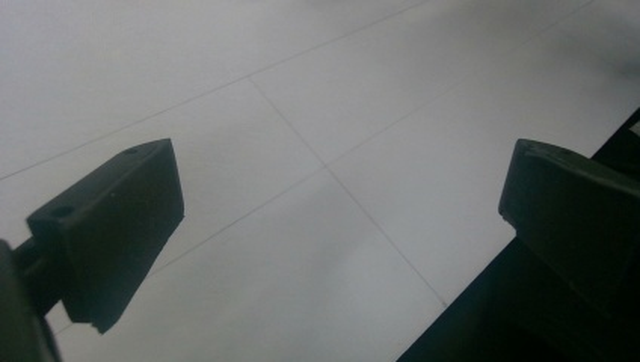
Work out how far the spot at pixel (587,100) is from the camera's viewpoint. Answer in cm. Looks like 28cm.
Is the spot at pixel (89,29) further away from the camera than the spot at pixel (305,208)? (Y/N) Y
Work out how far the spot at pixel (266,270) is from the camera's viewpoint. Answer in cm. I'd say 17cm.
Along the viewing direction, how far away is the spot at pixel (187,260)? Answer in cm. Somewhere near 17cm.
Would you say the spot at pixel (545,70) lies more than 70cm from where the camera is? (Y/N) N
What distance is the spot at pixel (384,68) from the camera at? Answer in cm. 27cm from the camera.
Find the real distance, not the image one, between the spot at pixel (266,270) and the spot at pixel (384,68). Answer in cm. It's about 18cm.
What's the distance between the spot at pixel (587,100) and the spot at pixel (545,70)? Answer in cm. Somewhere around 4cm.
